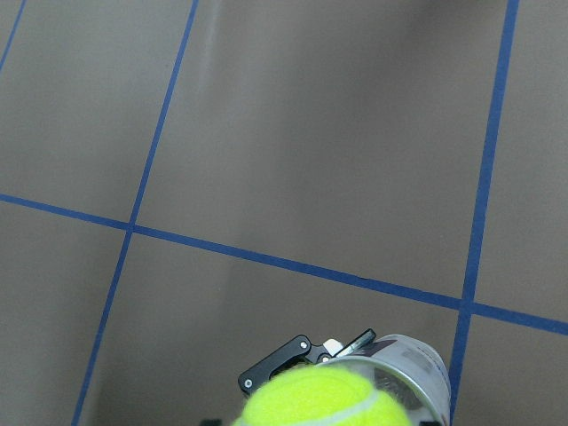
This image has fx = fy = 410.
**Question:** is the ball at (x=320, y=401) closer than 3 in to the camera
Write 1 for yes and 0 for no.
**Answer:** 0

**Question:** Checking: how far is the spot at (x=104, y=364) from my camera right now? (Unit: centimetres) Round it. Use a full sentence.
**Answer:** The spot at (x=104, y=364) is at a depth of 50 cm.

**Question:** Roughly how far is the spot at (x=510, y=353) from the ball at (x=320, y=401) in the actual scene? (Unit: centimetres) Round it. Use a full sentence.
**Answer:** The actual distance between the spot at (x=510, y=353) and the ball at (x=320, y=401) is close to 27 cm.

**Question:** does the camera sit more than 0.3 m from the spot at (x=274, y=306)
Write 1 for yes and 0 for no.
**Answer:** 1

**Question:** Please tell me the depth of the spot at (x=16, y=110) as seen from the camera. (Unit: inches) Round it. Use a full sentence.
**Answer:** Seen from the camera, the spot at (x=16, y=110) lies at a depth of 27 in.

